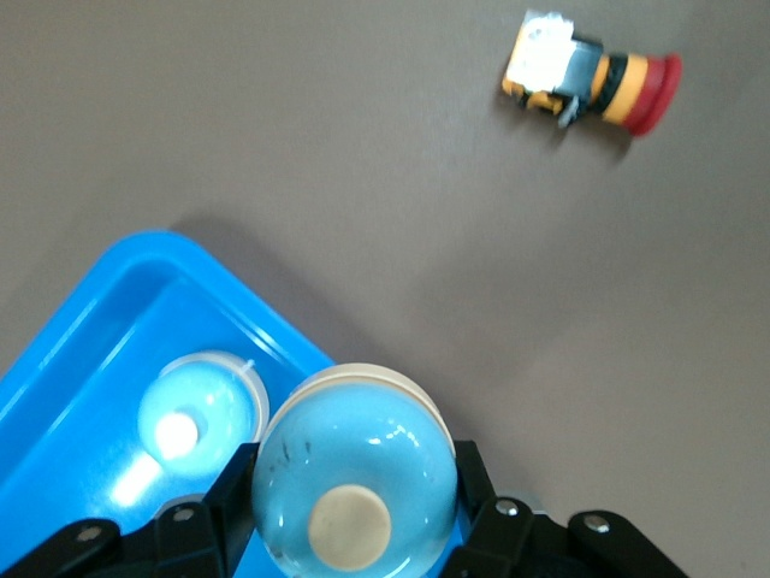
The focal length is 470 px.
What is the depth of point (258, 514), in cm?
12.3
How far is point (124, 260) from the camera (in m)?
0.23
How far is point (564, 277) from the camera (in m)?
0.25
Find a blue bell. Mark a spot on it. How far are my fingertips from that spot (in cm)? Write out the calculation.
Where the fingertips would meet: pixel (357, 460), depth ≈ 16.4 cm
Blue bell: pixel (351, 464), depth ≈ 11.4 cm
Ahead = object depth - fingertip depth = 11.4 - 16.4 = -5.0 cm
Right of the fingertips ≈ 0.2 cm
Down from the fingertips ≈ -1.7 cm
Total distance = sqrt(ahead^2 + right^2 + down^2) = sqrt((-5.0)^2 + 0.2^2 + (-1.7)^2) = 5.3 cm
